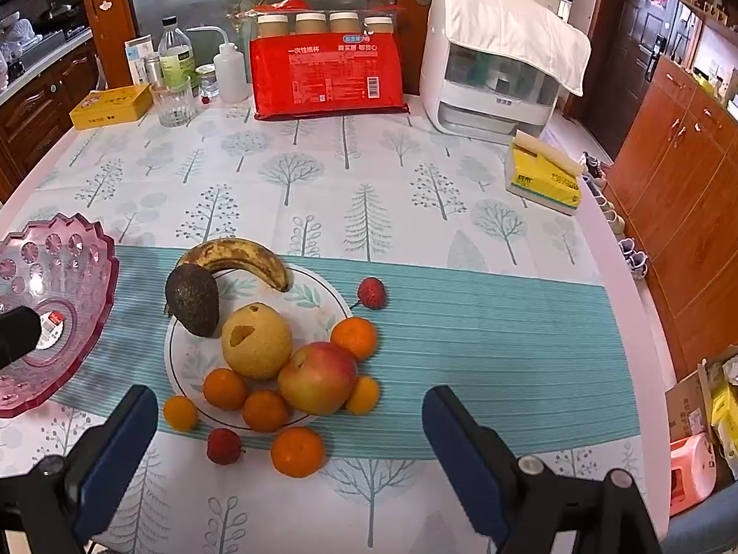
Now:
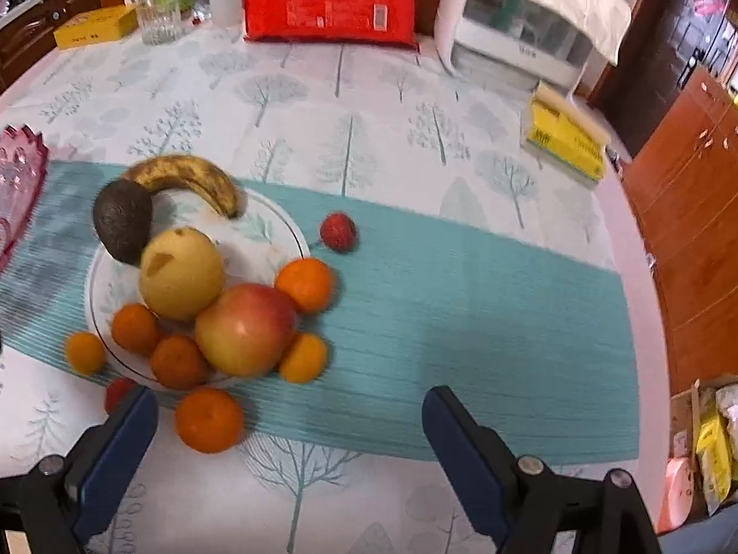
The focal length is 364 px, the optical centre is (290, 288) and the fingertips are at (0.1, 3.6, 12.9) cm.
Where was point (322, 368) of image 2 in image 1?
[377, 400]
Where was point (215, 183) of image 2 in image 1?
[267, 262]
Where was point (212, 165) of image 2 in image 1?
[260, 246]
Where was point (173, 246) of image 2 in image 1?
[250, 320]
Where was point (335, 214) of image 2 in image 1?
[367, 278]
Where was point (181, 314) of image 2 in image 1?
[266, 373]
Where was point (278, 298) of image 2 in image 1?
[338, 350]
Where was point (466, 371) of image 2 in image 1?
[487, 387]
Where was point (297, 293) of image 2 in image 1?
[350, 345]
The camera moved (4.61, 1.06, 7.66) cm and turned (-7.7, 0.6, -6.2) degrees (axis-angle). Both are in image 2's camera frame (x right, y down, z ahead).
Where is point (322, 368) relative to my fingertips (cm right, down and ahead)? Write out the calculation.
In image 1: (377, 400)
Lens distortion: too large to triangulate
Estimated depth ≈ 25.6 cm
Right of the camera = (x - centre x) * depth / focal length = (322 - 290) * 25.6 / 364 = 2.3 cm
Down from the camera = (y - centre y) * depth / focal length = (368 - 288) * 25.6 / 364 = 5.6 cm
Offset = (right, down, depth) - fingertips = (2.3, 5.6, 25.6) - (0.1, 3.6, 12.9) = (2.2, 2.0, 12.7) cm
Is that point where the fingertips would close? no
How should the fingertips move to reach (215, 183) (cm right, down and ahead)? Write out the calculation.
In image 1: (267, 262)
Lens distortion: too large to triangulate
Estimated depth ≈ 32.0 cm
Right of the camera ≈ -6.9 cm
Down from the camera ≈ -9.6 cm
Offset = (right, down, depth) - fingertips = (-6.9, -9.6, 32.0) - (0.1, 3.6, 12.9) = (-7.0, -13.2, 19.1) cm
Is that point where the fingertips would close? no
